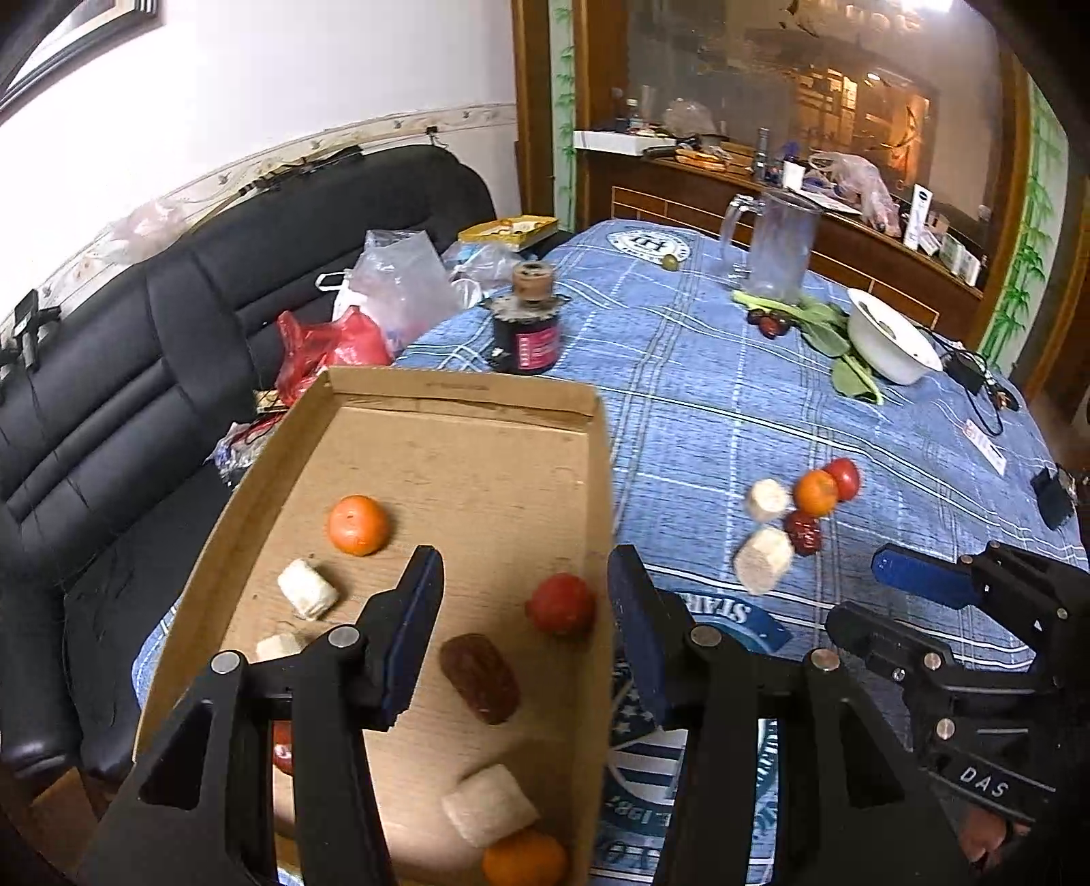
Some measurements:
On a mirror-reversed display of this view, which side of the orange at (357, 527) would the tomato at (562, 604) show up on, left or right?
left
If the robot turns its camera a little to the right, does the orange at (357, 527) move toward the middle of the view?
no
